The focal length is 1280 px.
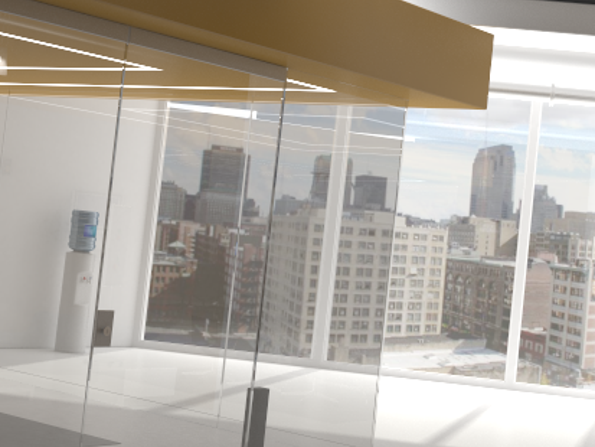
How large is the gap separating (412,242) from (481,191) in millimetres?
1283

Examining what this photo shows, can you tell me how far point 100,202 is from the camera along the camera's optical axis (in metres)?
8.79

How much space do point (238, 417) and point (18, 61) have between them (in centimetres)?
344

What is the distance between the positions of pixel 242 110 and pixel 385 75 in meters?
1.31

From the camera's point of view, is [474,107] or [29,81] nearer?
[29,81]

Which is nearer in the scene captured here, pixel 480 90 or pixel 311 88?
pixel 311 88

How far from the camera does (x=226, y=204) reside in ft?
32.1

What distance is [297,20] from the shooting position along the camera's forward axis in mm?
9459

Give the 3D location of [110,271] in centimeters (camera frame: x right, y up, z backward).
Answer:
(-128, -33, -892)

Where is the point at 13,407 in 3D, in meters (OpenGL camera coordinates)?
(-1.81, -1.17, -8.37)

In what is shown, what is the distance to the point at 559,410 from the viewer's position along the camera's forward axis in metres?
16.8

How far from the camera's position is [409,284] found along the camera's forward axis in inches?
746

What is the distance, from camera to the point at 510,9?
11.9 meters

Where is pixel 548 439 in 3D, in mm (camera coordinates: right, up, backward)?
(2768, -2374, -14066)

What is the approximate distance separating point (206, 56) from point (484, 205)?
10.00m

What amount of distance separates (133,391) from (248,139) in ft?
6.97

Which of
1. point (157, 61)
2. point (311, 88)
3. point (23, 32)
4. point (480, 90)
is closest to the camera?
point (23, 32)

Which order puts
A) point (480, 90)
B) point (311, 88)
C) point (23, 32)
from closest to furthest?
point (23, 32)
point (311, 88)
point (480, 90)

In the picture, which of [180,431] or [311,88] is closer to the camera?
[180,431]

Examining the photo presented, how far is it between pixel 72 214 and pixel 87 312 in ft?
2.25

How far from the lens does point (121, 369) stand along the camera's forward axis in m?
9.07

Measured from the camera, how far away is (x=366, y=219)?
11.2m

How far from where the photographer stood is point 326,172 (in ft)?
35.0
